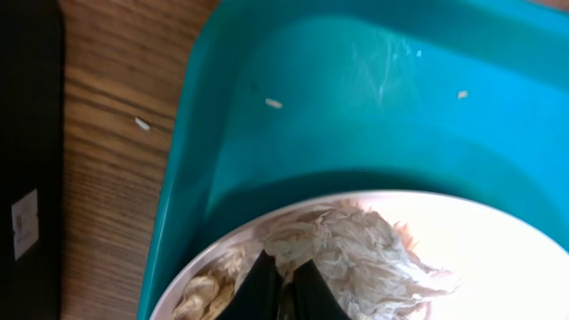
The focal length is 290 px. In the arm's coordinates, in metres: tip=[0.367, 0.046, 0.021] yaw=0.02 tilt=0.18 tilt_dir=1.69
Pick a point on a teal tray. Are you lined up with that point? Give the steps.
Teal tray: pixel (366, 63)
Where the gripper would land: (284, 224)
Error right in the image ≈ 0.028 m
Error up in the image ≈ 0.064 m
Image right, in the arm's axes = (cos(yaw), sin(yaw)) = (cos(0.02), sin(0.02)) = (1.000, 0.020)
Image up, in the arm's axes = (-sin(yaw), cos(yaw)) = (-0.020, 1.000)
Move = error right × image right + error up × image up = 0.028 × (1.000, 0.020) + 0.064 × (-0.020, 1.000) = (0.027, 0.065) m
Goal = tip + move = (0.367, 0.046) + (0.027, 0.065) = (0.394, 0.111) m
Distance to move = √(0.027² + 0.065²) = 0.070 m
Lined up (within 0.02 m)? 0.070 ≥ 0.02, so no
